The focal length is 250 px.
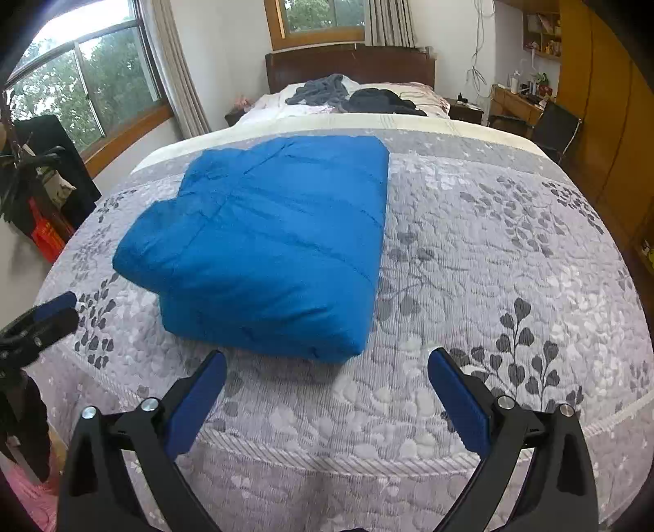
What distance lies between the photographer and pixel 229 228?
0.173m

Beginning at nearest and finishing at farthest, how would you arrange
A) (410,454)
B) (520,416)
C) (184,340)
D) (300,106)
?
(520,416), (410,454), (184,340), (300,106)

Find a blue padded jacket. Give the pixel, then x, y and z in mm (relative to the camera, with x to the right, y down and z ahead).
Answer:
(269, 241), at (-39, -25, 169)

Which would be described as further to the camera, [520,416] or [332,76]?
[332,76]

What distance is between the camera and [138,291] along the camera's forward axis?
0.937ft

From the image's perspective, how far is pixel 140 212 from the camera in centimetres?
42.7

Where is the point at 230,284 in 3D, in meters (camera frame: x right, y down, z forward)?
(-0.061, 0.004, 0.151)

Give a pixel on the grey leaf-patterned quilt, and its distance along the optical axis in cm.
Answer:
(490,286), 23.2 cm

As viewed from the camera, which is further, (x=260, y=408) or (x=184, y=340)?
(x=184, y=340)

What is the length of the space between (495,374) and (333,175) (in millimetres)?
248

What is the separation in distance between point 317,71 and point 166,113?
155.2 cm

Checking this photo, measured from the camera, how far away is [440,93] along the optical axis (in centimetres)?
195.0

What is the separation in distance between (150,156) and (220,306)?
95.2cm

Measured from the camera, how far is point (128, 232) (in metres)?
0.151

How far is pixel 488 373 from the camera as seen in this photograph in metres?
0.182

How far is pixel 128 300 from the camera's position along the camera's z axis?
0.913 ft

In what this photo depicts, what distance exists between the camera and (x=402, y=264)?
0.870ft

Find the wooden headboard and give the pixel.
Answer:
(351,61)

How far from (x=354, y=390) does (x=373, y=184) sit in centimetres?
20.0

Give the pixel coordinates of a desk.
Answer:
(519, 102)

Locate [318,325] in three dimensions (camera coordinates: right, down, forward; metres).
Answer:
(-0.006, 0.029, 0.154)
